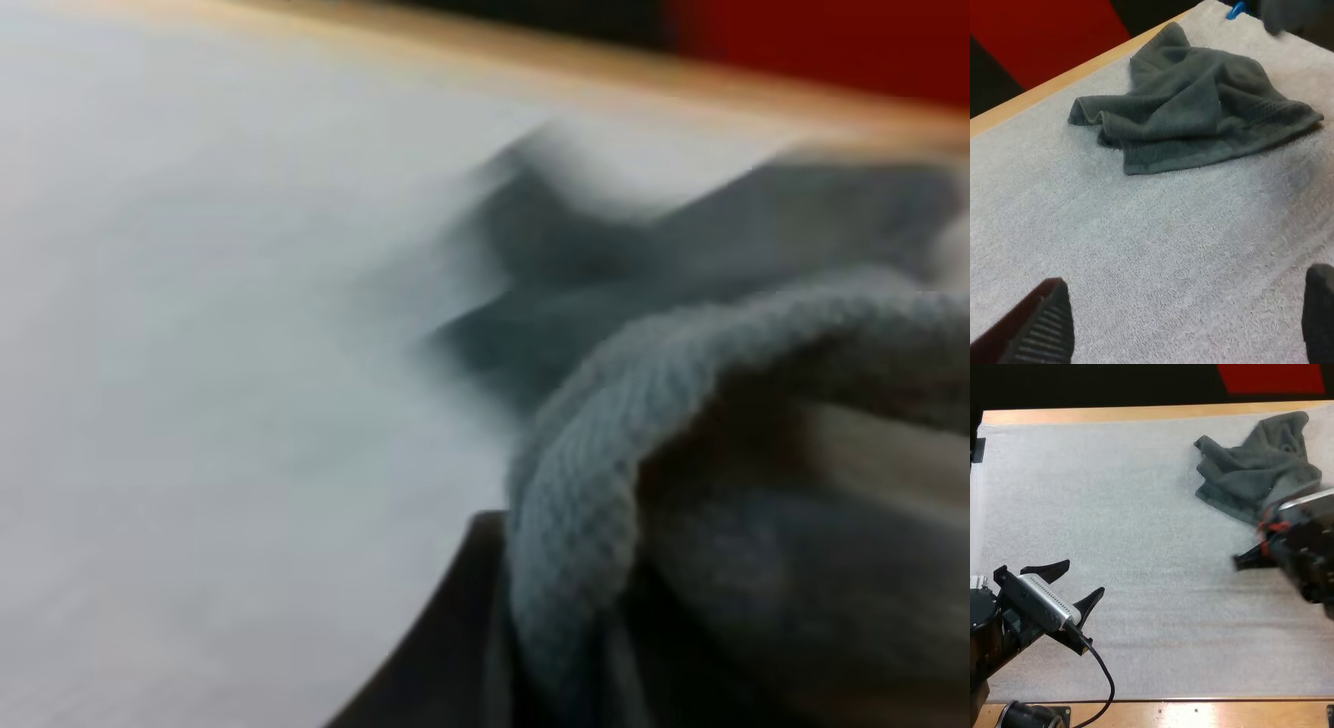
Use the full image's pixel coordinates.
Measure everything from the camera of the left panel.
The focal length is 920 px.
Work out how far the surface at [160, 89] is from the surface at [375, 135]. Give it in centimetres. My estimate is 13.0 centimetres.
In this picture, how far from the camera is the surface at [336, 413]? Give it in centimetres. Around 41.2 centimetres.
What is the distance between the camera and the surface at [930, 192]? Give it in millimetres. Close to 461 millimetres.
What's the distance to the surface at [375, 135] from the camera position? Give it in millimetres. The camera is 513 millimetres from the surface at [375, 135].
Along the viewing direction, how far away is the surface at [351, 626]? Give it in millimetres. The surface at [351, 626] sits about 358 millimetres away.
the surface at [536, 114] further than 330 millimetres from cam Yes
